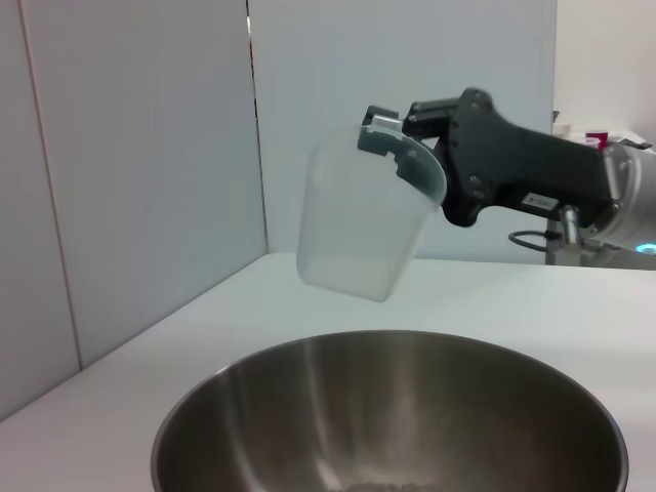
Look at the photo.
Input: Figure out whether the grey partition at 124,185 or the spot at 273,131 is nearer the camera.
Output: grey partition at 124,185
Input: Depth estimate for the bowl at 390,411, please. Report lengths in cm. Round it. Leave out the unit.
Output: 41
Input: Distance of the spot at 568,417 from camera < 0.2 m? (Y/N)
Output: N
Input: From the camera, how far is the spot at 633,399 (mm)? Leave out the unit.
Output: 478
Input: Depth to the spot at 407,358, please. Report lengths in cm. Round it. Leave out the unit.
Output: 41
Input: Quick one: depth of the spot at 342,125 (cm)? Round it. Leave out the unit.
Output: 86
